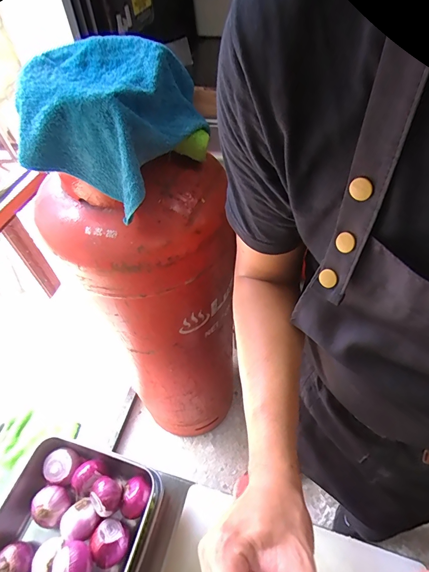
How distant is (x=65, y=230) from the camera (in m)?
0.53

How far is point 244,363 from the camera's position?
0.39 m

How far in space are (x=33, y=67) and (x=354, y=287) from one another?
1.628ft

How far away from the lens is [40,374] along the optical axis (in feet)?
3.54

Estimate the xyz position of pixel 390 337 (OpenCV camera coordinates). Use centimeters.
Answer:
(15.3, 4.5, 28.6)

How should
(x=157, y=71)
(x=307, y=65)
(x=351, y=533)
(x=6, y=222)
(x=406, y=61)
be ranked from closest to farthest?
(x=406, y=61) < (x=307, y=65) < (x=157, y=71) < (x=6, y=222) < (x=351, y=533)

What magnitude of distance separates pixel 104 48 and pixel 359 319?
0.52 metres

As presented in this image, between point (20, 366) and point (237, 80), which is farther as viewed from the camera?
point (20, 366)

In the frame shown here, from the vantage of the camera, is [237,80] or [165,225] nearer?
[237,80]

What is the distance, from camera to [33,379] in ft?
3.49

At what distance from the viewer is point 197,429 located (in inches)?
49.14

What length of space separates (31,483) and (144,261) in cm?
36.3

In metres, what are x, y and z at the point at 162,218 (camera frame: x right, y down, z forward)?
(-0.080, -0.104, 0.510)

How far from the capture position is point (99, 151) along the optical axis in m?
0.43

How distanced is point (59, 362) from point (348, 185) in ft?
3.72

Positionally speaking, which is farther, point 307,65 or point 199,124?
point 199,124

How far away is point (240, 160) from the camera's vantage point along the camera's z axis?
294 millimetres

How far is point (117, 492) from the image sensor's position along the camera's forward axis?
0.44 meters

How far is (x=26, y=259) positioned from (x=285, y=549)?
69.6cm

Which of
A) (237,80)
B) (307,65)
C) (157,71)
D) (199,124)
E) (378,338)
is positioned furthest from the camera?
(199,124)

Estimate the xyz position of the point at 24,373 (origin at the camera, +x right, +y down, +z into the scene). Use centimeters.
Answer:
(-59.5, 27.2, 103.3)

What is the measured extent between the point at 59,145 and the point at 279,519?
18.61 inches

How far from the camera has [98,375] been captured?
1.26 meters
